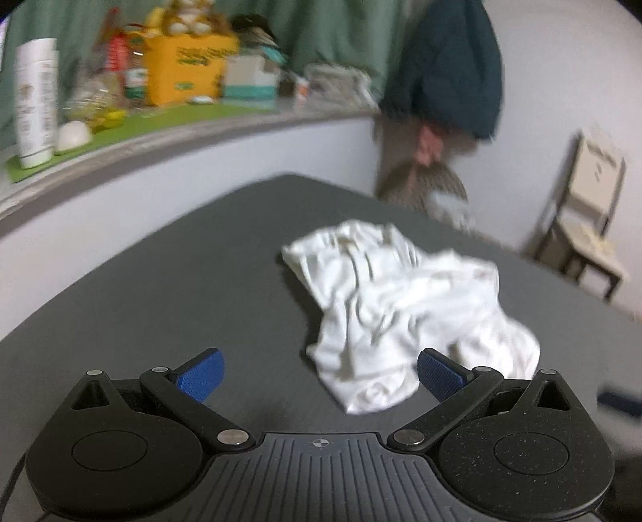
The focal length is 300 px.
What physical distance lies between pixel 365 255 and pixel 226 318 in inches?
6.79

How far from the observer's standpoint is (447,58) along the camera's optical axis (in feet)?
2.81

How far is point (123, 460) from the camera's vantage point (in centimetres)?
4.4

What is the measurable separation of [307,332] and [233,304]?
0.09 meters

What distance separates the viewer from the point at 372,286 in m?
0.31

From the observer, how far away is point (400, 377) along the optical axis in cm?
26.5

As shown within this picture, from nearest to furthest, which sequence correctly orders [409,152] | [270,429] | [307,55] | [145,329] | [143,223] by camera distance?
[270,429] < [145,329] < [143,223] < [307,55] < [409,152]

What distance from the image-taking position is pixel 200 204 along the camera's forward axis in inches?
19.57

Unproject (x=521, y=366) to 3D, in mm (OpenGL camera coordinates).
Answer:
(237, -103, -286)

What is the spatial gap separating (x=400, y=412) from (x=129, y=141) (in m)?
0.44

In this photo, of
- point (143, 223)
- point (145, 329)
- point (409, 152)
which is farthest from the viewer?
point (409, 152)

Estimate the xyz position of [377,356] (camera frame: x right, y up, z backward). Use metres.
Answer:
(0.049, -0.066, -0.250)

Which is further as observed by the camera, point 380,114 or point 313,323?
point 380,114

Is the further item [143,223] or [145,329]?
[143,223]

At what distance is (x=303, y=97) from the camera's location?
1.00 m

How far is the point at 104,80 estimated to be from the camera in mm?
332

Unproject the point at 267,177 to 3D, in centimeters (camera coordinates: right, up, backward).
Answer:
(-12.2, 23.4, -65.9)

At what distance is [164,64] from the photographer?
0.59 m

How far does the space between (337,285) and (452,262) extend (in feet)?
0.49

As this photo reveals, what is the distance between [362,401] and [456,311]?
0.402 ft

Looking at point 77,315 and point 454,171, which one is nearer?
point 77,315

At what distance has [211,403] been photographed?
0.23m

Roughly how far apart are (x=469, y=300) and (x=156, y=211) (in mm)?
450
